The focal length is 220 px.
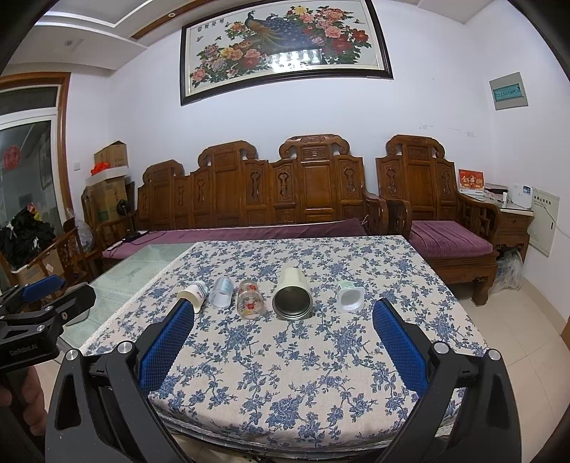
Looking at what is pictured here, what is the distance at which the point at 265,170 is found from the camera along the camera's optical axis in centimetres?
161.4

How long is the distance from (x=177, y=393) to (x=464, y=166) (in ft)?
7.07

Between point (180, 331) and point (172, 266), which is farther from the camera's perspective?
point (172, 266)

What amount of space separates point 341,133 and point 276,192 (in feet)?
2.22

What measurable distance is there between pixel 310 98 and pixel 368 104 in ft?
1.48

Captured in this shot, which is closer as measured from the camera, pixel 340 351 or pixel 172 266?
pixel 340 351

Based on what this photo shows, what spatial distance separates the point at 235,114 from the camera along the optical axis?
1546 mm

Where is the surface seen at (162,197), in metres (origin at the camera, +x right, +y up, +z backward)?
(-1.147, 0.403, -1.824)

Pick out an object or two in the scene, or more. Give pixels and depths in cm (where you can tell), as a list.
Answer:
- white paper cup [193,292]: 51.7 cm
- frosted clear cup [221,291]
- small green-and-white cup [351,296]: 48.2 cm
- pale green steel-lined tumbler [292,293]: 51.1 cm

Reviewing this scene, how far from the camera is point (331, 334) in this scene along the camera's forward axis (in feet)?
1.40

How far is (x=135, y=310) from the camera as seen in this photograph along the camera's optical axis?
532mm

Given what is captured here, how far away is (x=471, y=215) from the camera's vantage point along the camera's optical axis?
112.7cm

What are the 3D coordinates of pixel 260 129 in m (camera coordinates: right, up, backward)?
(-0.180, 0.866, -1.559)

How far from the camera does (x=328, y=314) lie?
19.23 inches

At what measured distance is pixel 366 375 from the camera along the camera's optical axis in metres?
0.31

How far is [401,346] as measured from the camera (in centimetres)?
7.6

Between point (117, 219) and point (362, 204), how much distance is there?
2173 millimetres

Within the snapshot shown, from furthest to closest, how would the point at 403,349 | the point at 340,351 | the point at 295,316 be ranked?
1. the point at 295,316
2. the point at 340,351
3. the point at 403,349
